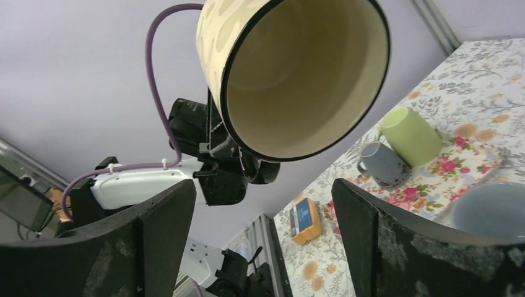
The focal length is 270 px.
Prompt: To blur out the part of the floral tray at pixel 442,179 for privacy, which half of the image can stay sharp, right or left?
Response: left

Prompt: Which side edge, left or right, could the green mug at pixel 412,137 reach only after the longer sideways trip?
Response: left

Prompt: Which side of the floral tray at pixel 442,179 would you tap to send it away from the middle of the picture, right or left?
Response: left

